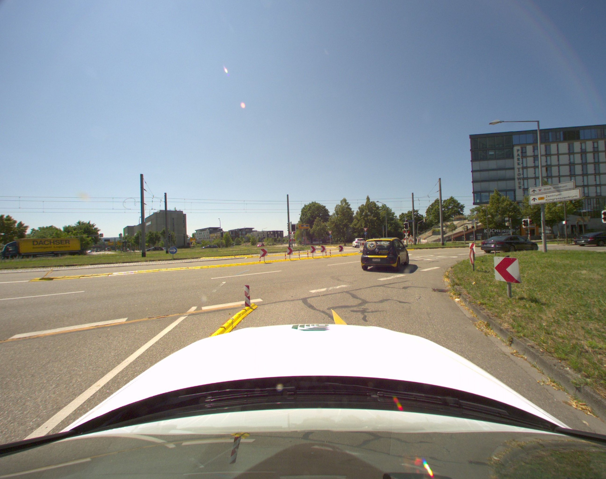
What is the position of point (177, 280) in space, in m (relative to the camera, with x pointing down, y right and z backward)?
(1.69, -5.22, -9.14)

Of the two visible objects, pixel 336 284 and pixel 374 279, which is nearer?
pixel 336 284

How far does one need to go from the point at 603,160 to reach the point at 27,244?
128606mm

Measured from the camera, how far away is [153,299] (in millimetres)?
6188

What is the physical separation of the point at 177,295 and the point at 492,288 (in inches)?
332

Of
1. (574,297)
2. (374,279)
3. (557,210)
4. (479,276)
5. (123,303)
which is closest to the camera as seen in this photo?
(574,297)

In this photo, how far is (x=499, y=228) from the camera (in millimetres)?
49551

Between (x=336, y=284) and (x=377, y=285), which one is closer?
(x=377, y=285)

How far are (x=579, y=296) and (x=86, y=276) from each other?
56.2 ft

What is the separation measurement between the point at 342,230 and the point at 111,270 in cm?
5223

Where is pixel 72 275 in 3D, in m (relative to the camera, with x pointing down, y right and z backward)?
(1.93, -12.21, -11.79)

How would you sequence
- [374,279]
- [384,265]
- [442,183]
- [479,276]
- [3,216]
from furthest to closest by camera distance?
[3,216] → [442,183] → [384,265] → [374,279] → [479,276]

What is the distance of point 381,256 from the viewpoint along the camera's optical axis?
30.8 ft

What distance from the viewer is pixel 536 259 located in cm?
1178

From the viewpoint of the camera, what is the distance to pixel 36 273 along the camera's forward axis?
1354 centimetres

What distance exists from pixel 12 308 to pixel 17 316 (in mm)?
1318

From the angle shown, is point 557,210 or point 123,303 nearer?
point 123,303

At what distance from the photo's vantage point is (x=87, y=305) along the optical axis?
580cm

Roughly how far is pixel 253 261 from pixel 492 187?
7260 centimetres

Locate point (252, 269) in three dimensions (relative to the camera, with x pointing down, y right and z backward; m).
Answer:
(1.59, -2.86, -11.74)

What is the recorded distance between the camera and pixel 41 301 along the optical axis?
6459mm

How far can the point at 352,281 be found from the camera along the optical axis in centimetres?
785

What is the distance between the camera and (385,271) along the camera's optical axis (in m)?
9.84
